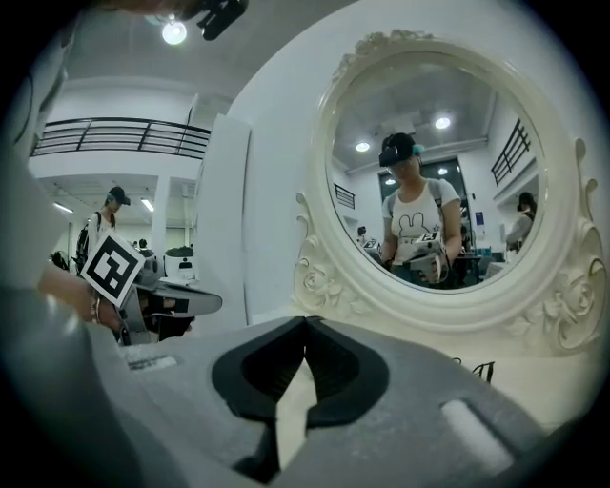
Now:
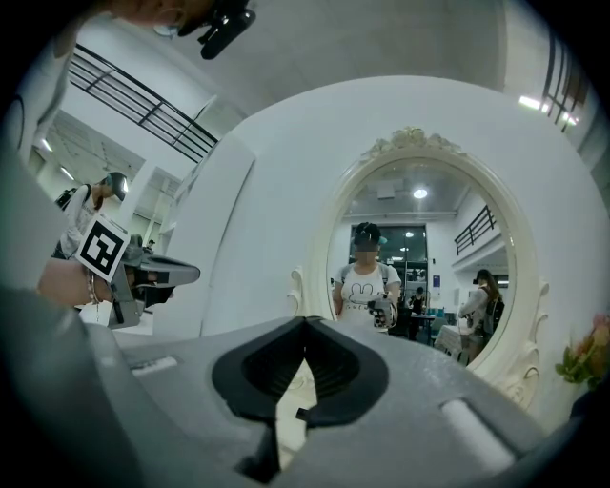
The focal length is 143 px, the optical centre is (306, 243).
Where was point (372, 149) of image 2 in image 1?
[340, 65]
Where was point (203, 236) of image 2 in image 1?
[226, 209]
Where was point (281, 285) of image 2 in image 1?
[295, 219]
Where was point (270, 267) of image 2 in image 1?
[283, 209]
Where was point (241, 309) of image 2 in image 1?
[269, 256]
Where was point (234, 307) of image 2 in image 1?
[264, 257]
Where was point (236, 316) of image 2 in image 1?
[267, 265]
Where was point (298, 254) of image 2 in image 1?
[303, 185]
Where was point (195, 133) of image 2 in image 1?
[193, 135]
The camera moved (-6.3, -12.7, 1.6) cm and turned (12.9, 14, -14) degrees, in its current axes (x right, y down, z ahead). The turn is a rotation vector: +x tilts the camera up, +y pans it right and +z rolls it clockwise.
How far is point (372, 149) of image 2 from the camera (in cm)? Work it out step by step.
Match in image 1: (340, 65)
Lens distortion: too large to triangulate
Estimated depth ~ 36.5 cm
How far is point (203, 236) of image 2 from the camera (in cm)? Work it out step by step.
Match in image 1: (226, 209)
Lens distortion: too large to triangulate
Estimated depth ~ 64.7 cm
